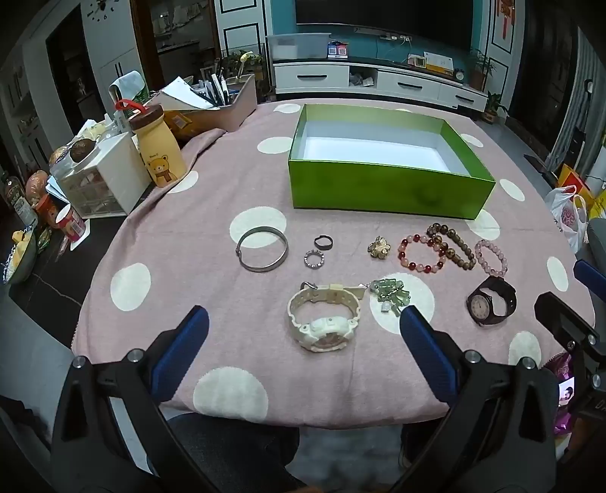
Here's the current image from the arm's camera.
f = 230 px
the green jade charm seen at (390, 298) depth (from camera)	217 mm.
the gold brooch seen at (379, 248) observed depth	242 mm.
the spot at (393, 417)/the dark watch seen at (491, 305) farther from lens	The dark watch seen at (491, 305).
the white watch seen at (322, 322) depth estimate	170 mm.
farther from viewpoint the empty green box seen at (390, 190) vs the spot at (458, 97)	The spot at (458, 97).
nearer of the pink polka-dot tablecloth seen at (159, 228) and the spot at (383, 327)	The spot at (383, 327).
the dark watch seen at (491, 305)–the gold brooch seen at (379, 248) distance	142 mm.
